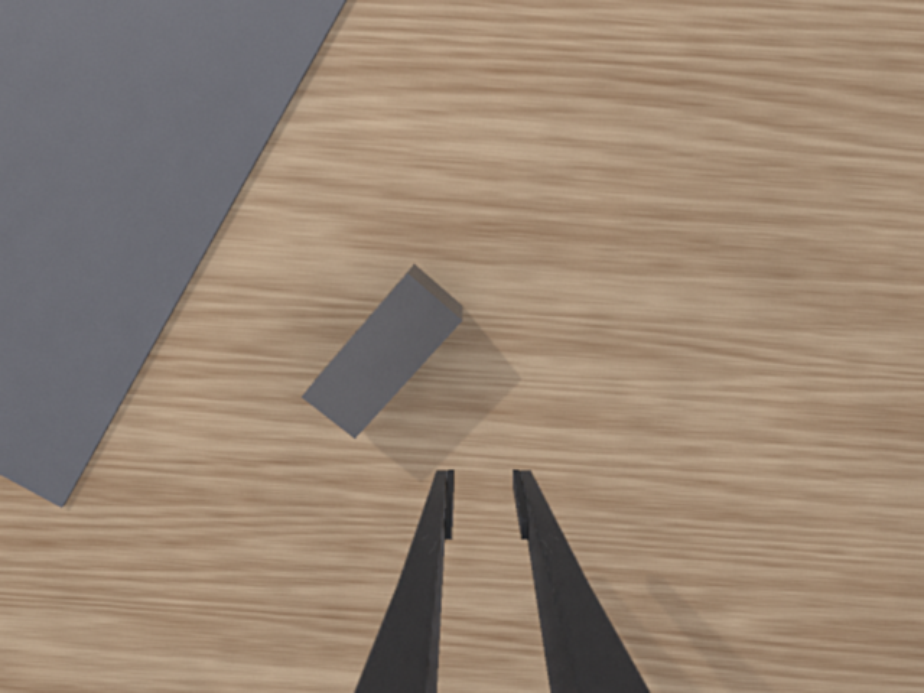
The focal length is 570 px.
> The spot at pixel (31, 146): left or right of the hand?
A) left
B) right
A
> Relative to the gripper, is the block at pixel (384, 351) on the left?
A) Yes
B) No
A
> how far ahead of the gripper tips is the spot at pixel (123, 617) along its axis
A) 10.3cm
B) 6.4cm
B
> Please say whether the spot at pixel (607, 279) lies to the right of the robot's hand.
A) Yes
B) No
A
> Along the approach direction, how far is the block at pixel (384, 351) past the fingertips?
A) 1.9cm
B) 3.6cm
B
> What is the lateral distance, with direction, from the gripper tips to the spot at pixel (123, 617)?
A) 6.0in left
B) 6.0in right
A
